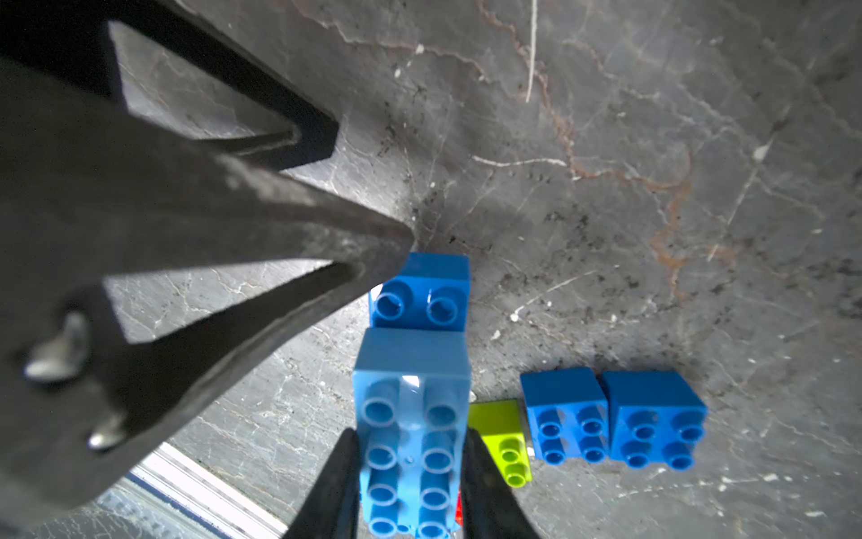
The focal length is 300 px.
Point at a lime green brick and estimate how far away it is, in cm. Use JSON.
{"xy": [495, 418], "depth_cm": 14.7}
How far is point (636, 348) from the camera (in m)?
0.132
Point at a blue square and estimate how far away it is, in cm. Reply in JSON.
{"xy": [564, 397], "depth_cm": 12.9}
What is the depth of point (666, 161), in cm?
10.2
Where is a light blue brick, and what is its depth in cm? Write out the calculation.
Pixel: (411, 373)
Opposite edges: (357, 431), (465, 435)
Size in the image = sqrt((465 - 357)^2 + (435 - 431)^2) = 108 px
Real size: about 3.1 cm
Distance from the camera = focal length * real size / size in the image = 300 * 3.1 / 108 = 8.6 cm
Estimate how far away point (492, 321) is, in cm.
13.7
